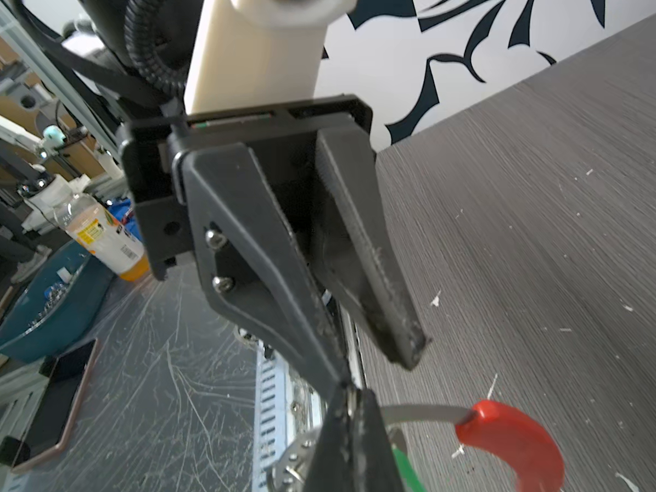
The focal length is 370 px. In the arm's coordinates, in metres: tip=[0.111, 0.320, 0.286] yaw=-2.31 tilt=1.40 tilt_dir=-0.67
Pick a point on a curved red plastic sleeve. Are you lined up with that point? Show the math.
Curved red plastic sleeve: at (502, 431)
Where the gripper would land if lowered vertically: (347, 407)
Gap right in the image: about 0.034 m
Gap up in the image: about 0.001 m
Image right, in the arm's axes = (cos(yaw), sin(yaw)) = (cos(-2.31), sin(-2.31)) = (-0.674, -0.739)
Image up, in the arm's axes = (-sin(yaw), cos(yaw)) = (0.739, -0.674)
Move = gap right * image right + gap up * image up = 0.034 * (-0.674, -0.739) + 0.001 * (0.739, -0.674) = (-0.022, -0.026) m
Goal = tip + move = (0.111, 0.320) + (-0.022, -0.026) = (0.089, 0.294) m
Distance to move = sqrt((-0.022)^2 + (-0.026)^2) = 0.034 m
Lined up (within 0.02 m)? 0.034 >= 0.02, so no
